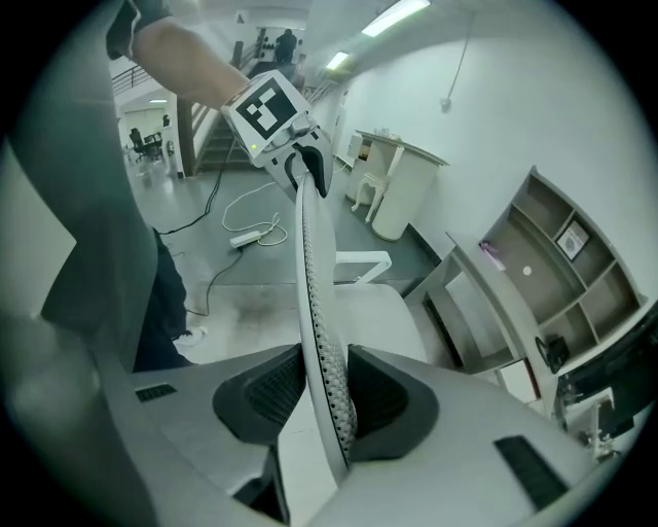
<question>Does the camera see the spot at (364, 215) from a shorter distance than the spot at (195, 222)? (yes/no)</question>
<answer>no</answer>
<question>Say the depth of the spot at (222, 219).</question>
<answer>103.3 centimetres</answer>
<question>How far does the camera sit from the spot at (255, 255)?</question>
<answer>86.6 centimetres</answer>
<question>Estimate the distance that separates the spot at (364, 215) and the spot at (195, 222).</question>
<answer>151.5 centimetres</answer>
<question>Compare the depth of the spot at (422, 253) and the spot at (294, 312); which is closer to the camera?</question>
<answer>the spot at (294, 312)</answer>
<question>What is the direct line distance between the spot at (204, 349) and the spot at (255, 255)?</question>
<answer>63.3 centimetres</answer>
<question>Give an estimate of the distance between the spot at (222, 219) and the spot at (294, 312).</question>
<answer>89.9 centimetres</answer>
